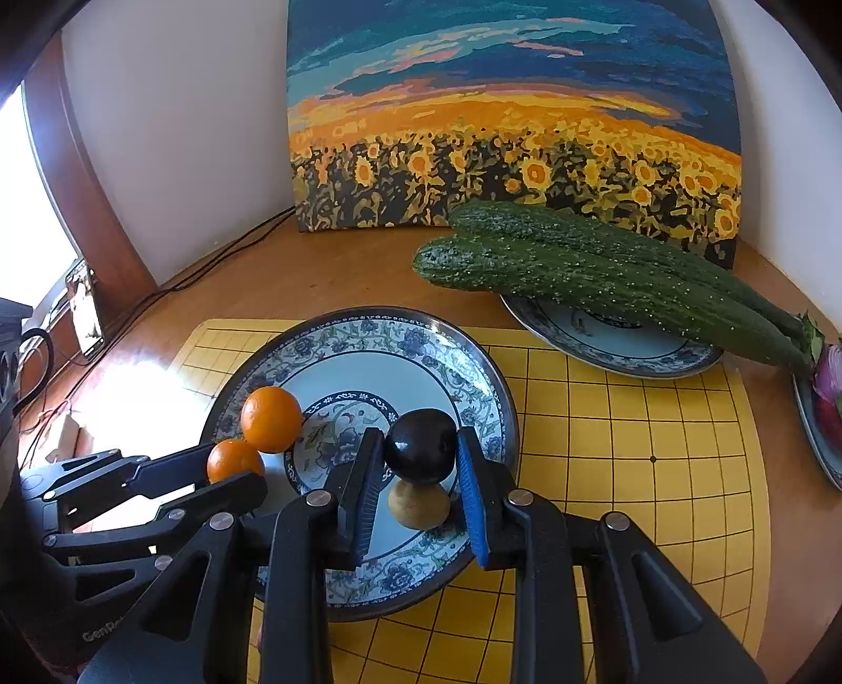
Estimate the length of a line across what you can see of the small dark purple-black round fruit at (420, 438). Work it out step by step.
Real size ~ 2.8 cm
Edge pixels: (420, 409), (420, 484)
Apparent size = 484 - 409 = 75 px
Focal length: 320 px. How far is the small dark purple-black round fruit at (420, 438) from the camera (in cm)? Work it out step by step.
Distance = focal length * real size / apparent size = 320 * 2.8 / 75 = 11.9 cm
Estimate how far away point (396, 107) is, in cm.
25.1
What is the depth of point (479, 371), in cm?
16.1
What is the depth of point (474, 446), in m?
0.105
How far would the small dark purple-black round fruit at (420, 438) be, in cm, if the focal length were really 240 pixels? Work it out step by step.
Distance = focal length * real size / apparent size = 240 * 2.8 / 75 = 9.0 cm
